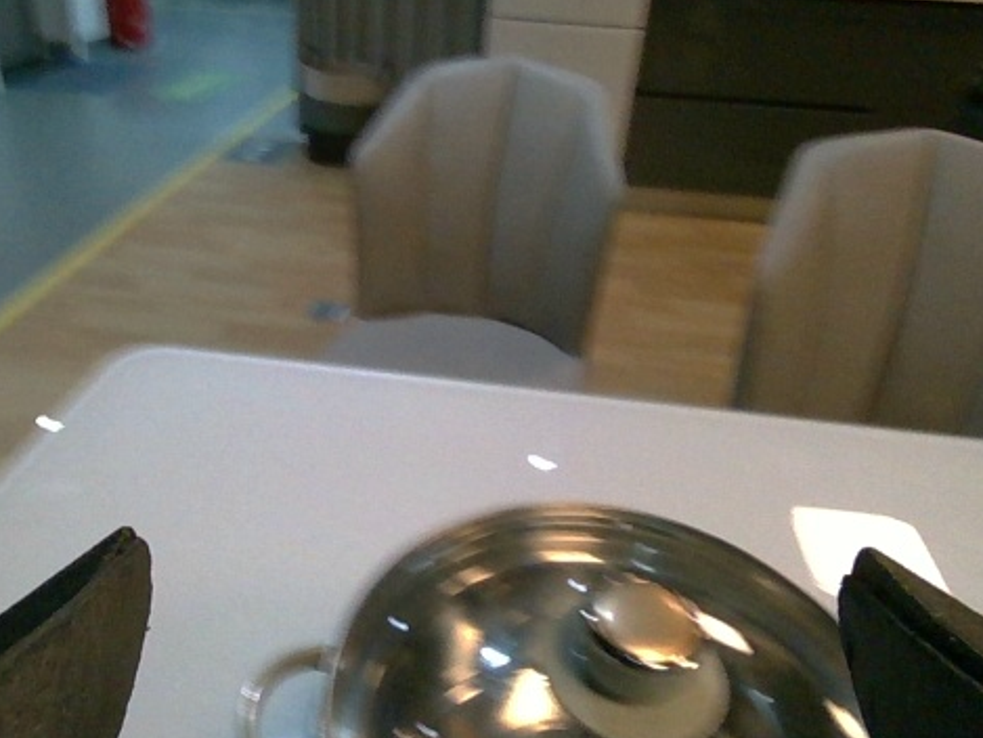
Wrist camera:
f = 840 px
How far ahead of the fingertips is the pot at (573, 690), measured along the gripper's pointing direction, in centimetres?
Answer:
~16.3 centimetres.
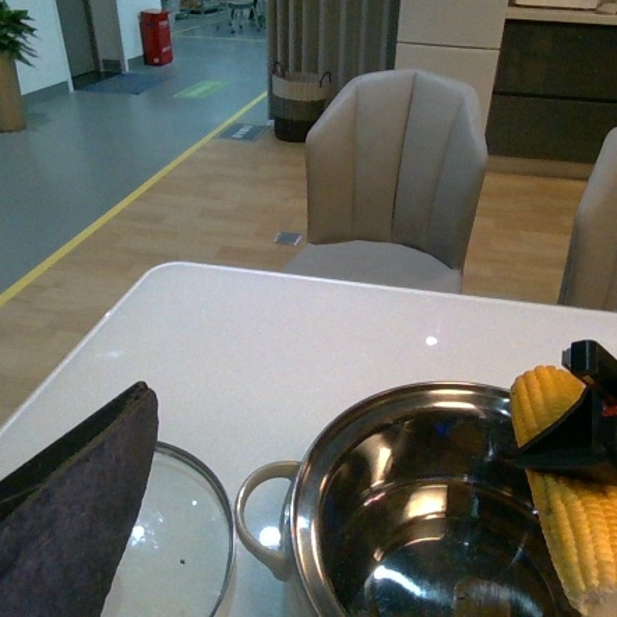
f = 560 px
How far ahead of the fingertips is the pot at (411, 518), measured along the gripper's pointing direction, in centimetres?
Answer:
~20.4 centimetres.
